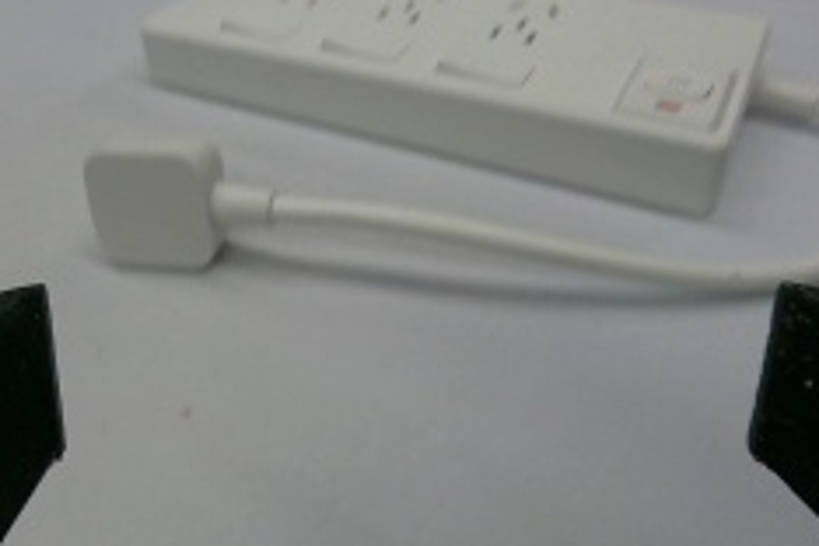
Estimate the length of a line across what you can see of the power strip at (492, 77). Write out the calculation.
True span ≈ 20.9 cm
Endpoints: (153, 21), (740, 118)
Apparent span = √((740 - 153)² + (118 - 21)²) = 595 px
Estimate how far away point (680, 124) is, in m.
0.212
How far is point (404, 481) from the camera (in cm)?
16.4
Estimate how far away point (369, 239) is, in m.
0.225
